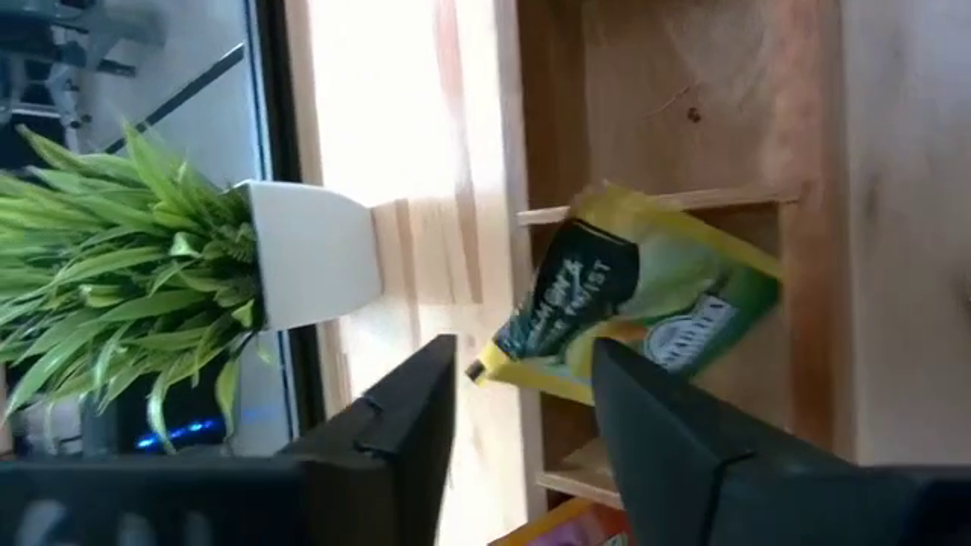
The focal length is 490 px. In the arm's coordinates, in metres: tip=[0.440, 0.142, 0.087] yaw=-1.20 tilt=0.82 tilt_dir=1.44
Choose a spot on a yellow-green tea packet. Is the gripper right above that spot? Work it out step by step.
Yellow-green tea packet: at (637, 310)
Spot straight below the gripper: (571, 355)
Error right in the image: about 0.011 m
Error up in the image: about 0.011 m
Image right, in the arm's axes = (cos(yaw), sin(yaw)) = (cos(-1.20), sin(-1.20)) = (0.362, -0.932)
Image up, in the arm's axes = (-sin(yaw), cos(yaw)) = (0.932, 0.362)
Move = error right * image right + error up * image up = 0.011 * (0.362, -0.932) + 0.011 * (0.932, 0.362) = (0.014, -0.006) m
New position = tip + move = (0.440, 0.142) + (0.014, -0.006) = (0.454, 0.136) m
Distance to move = sqrt(0.014^2 + (-0.006)^2) = 0.015 m
Lined up (within 0.02 m)? 0.015 < 0.02, so yes
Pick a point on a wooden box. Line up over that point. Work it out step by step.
Wooden box: at (685, 137)
Spot straight below the gripper: (571, 355)
Error right in the image: about 0.009 m
Error up in the image: about 0.062 m
Image right, in the arm's axes = (cos(yaw), sin(yaw)) = (cos(-1.20), sin(-1.20)) = (0.362, -0.932)
Image up, in the arm's axes = (-sin(yaw), cos(yaw)) = (0.932, 0.362)
Move = error right * image right + error up * image up = 0.009 * (0.362, -0.932) + 0.062 * (0.932, 0.362) = (0.061, 0.014) m
New position = tip + move = (0.440, 0.142) + (0.061, 0.014) = (0.501, 0.156) m
Distance to move = sqrt(0.061^2 + 0.014^2) = 0.063 m
Already lined up (within 0.02 m)? 0.063 >= 0.02, so no
